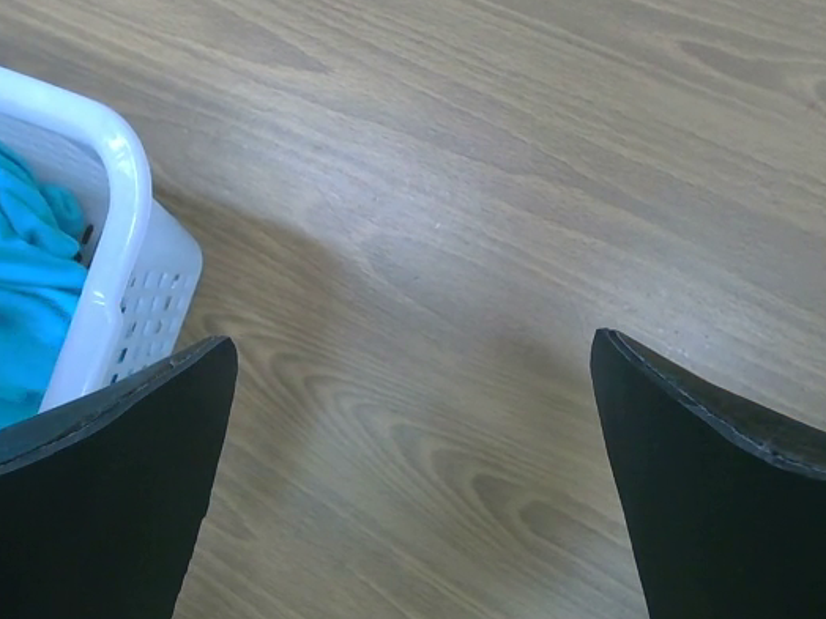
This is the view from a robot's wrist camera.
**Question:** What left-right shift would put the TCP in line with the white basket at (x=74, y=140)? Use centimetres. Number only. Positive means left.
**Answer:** 11.8

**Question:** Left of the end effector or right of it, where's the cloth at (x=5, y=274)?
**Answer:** left

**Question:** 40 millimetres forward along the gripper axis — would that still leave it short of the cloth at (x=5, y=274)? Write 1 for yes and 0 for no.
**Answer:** 1

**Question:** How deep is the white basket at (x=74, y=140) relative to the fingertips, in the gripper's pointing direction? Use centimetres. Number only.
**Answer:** 8.9

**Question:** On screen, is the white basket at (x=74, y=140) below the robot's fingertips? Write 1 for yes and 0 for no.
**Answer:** 0

